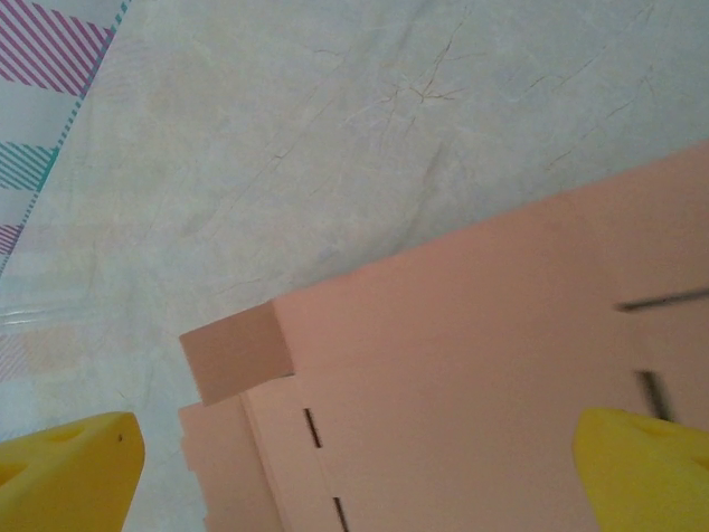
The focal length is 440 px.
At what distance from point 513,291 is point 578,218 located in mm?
30

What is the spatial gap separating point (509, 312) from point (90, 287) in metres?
0.397

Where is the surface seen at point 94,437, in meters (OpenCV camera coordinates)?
(-0.047, 0.031, 0.078)

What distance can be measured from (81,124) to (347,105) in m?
0.324

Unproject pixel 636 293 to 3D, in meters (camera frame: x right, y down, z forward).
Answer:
(0.082, 0.008, 0.128)

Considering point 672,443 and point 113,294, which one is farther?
point 113,294

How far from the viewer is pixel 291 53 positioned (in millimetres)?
220

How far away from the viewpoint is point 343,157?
0.202 m

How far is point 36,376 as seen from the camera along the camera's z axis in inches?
21.22

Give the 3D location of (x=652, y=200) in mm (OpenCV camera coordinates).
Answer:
(85, -19, 126)

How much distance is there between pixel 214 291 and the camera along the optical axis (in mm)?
276

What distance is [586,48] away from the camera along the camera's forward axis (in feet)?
0.450

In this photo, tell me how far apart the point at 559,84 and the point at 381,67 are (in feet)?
0.244

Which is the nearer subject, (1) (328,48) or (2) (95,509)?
(2) (95,509)

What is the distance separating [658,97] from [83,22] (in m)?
0.412

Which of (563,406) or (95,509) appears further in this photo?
(563,406)

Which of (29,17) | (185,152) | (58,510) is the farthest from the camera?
(29,17)

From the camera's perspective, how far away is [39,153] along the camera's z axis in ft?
1.533

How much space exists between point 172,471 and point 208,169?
0.227m

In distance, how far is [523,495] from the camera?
0.148 m

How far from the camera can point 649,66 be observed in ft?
0.418

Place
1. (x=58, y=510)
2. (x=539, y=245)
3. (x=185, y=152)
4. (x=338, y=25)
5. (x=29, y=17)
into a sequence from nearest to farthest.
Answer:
(x=58, y=510)
(x=539, y=245)
(x=338, y=25)
(x=185, y=152)
(x=29, y=17)

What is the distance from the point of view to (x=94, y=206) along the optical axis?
390 millimetres
